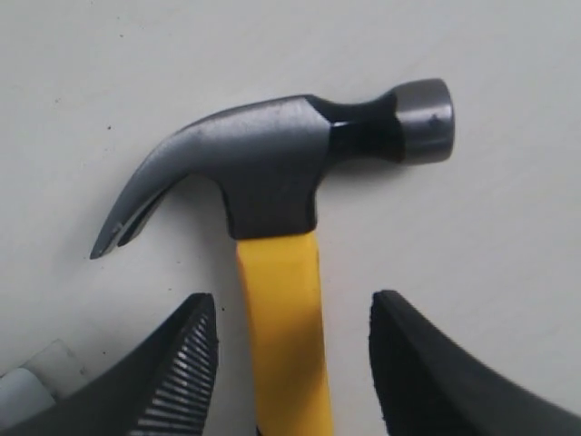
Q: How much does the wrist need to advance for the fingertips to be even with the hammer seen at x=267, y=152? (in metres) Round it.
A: 0.02 metres
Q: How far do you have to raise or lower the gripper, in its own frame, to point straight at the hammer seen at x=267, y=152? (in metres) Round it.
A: 0.04 metres up
